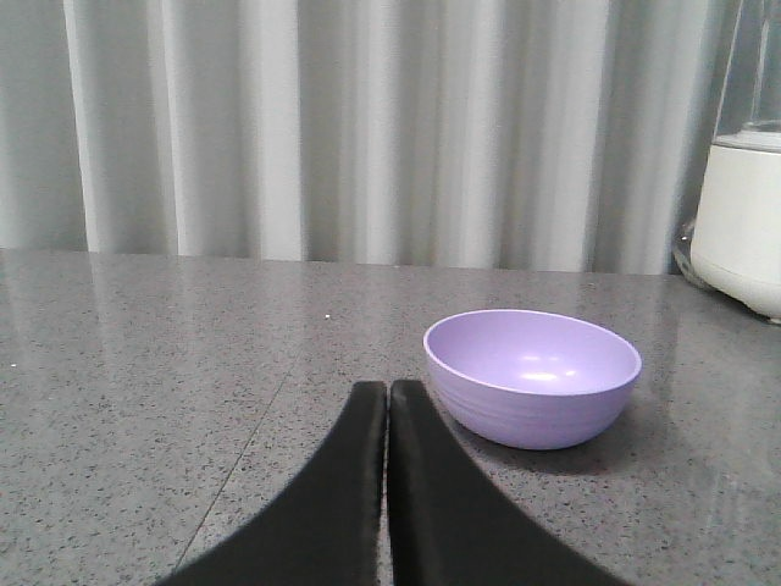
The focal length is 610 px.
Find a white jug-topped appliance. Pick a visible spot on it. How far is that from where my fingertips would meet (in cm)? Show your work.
Where the fingertips would meet: pixel (390, 425), depth ≈ 12.0 cm
White jug-topped appliance: pixel (736, 243), depth ≈ 61.5 cm
Forward = object depth - fingertip depth = 61.5 - 12.0 = 49.5 cm
Right of the fingertips ≈ 34.8 cm
Down from the fingertips ≈ -6.1 cm
Distance = √(forward² + right² + down²) = √(49.5² + 34.8² + (-6.1)²) = 60.8 cm
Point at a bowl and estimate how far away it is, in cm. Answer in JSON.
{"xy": [530, 379], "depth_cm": 43.5}
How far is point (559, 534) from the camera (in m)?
0.309
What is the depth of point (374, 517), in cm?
7.3
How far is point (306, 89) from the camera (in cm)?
75.7
